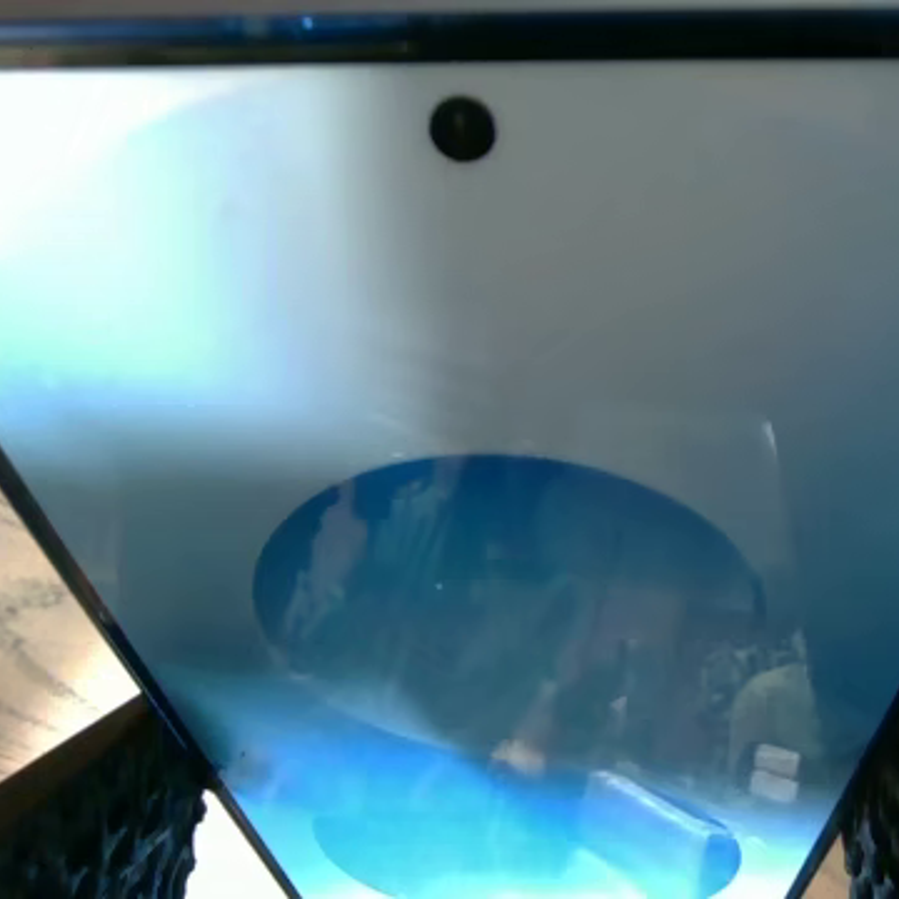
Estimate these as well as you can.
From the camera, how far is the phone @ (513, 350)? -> 0.059 metres.
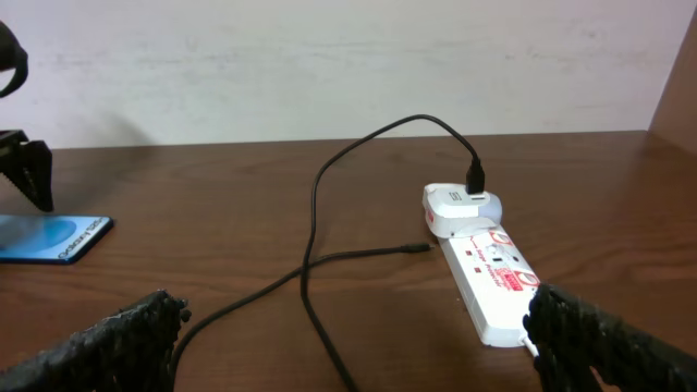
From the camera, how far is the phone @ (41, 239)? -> 0.382 metres.
